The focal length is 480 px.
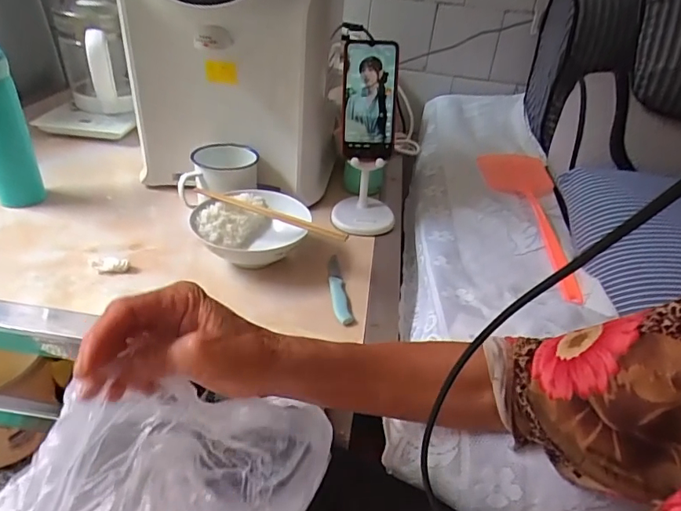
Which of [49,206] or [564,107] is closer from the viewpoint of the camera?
[49,206]

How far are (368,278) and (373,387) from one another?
288 mm

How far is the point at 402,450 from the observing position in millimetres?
432

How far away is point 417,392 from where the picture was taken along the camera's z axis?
0.38m

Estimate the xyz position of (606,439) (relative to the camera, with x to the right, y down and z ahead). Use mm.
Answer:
(181, 125, 324)

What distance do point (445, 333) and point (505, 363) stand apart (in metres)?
0.12

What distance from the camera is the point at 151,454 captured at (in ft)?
1.05

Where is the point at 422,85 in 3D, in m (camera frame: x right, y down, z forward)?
(0.194, -0.402, 1.129)

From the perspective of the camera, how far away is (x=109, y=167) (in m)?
0.84

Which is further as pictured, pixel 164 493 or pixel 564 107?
pixel 564 107

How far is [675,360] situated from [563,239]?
0.49m

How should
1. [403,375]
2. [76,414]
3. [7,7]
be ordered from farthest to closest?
[7,7] > [403,375] > [76,414]

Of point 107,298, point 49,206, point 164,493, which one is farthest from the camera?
point 49,206

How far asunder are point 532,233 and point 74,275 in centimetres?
65.0

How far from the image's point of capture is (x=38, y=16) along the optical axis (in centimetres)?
109.8

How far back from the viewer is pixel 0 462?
0.90 m

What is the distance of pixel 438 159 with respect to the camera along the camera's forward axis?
953 millimetres

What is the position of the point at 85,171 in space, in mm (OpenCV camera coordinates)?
(-441, -146, 823)

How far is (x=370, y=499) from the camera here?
428mm

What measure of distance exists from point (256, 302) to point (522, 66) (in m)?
0.90

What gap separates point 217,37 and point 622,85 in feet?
2.22

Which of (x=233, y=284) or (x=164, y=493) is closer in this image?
(x=164, y=493)

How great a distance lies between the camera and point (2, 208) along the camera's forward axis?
2.267 ft
